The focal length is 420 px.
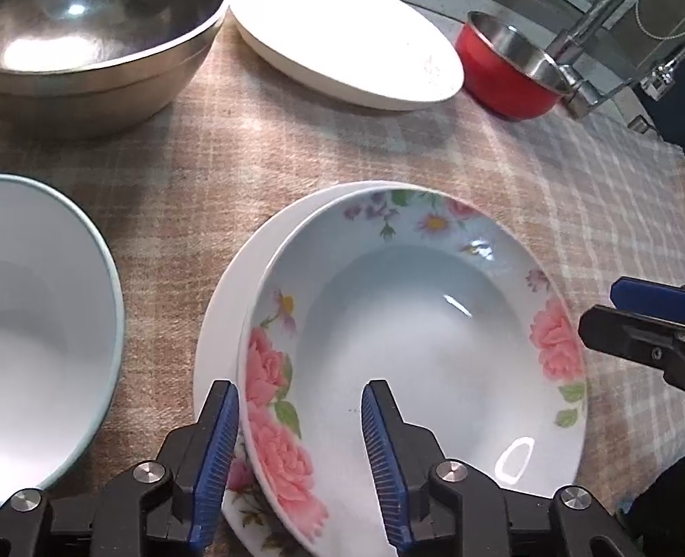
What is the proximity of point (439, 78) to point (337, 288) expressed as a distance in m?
0.21

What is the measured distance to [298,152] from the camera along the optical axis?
0.23 m

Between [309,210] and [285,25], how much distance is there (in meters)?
0.20

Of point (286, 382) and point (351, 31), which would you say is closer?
point (286, 382)

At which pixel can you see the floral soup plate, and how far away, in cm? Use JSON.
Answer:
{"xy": [419, 335], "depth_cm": 20.1}

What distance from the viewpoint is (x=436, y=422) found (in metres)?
0.19

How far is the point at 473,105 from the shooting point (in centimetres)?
32.5

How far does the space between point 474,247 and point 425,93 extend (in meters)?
0.14

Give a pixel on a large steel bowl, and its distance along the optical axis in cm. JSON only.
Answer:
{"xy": [89, 26], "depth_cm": 17.4}

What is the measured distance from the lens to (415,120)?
0.927 ft

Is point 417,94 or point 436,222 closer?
point 436,222

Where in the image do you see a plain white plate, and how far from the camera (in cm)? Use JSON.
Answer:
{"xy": [217, 349], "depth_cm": 14.3}

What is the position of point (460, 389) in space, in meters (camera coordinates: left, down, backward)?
(-0.060, 0.055, -0.201)

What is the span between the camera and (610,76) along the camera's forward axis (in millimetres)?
592

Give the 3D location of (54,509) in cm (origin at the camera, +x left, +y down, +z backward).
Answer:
(5.6, 4.7, -6.0)

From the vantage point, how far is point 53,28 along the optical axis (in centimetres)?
16.1

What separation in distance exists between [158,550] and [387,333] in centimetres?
14.7

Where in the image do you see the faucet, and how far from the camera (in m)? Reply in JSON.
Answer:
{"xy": [611, 1], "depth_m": 0.309}

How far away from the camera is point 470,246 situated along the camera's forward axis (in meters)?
0.21

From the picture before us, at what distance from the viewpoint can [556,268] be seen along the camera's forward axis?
0.28 metres

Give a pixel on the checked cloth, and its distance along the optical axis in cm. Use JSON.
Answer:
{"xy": [549, 170], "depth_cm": 33.2}

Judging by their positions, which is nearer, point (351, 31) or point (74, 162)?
point (74, 162)
